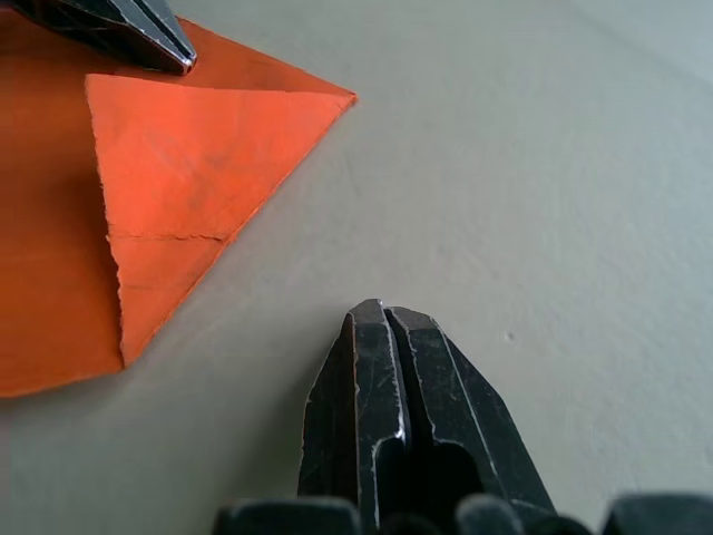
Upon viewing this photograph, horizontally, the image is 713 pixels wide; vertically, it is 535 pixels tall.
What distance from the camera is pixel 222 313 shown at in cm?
10.1

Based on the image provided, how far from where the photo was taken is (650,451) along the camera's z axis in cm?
9.3

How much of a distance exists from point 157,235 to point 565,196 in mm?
112

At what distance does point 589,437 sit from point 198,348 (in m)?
0.09

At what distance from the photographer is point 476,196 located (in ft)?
0.42

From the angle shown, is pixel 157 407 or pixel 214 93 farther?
pixel 214 93

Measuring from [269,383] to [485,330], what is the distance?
5.3 cm

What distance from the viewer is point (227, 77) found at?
5.74 inches

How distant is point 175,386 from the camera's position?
3.63 inches

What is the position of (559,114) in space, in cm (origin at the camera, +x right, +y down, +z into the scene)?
(6.7, -4.9, 14.2)

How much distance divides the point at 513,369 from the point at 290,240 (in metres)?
0.06

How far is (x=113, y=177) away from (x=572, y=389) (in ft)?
0.38

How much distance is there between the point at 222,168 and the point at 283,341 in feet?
0.17

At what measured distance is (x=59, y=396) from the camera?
3.51 inches

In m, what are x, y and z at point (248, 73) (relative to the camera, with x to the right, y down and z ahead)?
(-0.036, -0.065, 0.147)

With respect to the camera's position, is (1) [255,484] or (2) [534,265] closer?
(1) [255,484]

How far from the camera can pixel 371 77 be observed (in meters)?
0.15

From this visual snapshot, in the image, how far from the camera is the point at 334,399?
0.216 ft

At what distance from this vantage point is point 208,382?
0.305ft

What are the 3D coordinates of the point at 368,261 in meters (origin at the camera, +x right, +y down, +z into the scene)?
(0.003, -0.001, 0.116)
